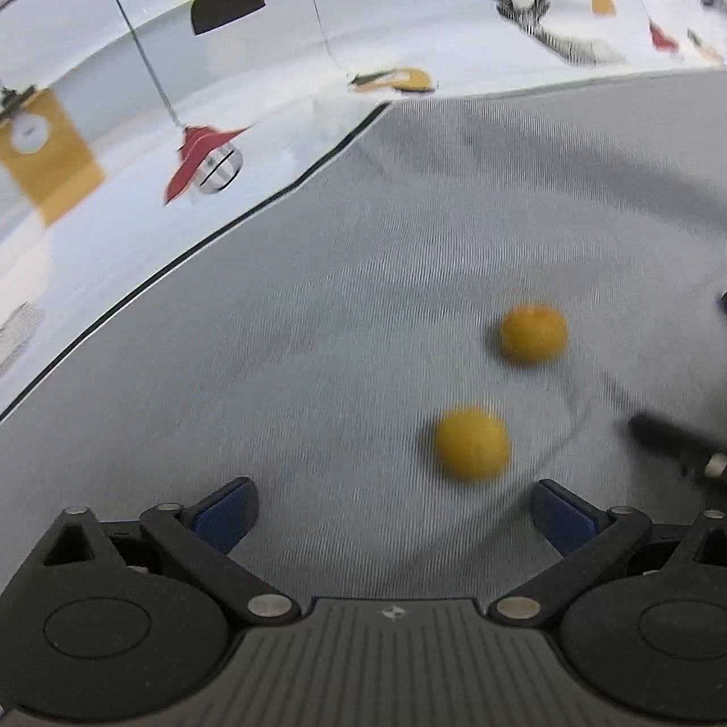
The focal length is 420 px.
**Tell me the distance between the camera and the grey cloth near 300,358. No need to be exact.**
16 centimetres

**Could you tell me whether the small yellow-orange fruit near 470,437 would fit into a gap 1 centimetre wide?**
no

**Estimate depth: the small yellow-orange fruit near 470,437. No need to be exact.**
13 centimetres

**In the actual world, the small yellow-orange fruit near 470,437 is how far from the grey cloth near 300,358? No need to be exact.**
7 centimetres

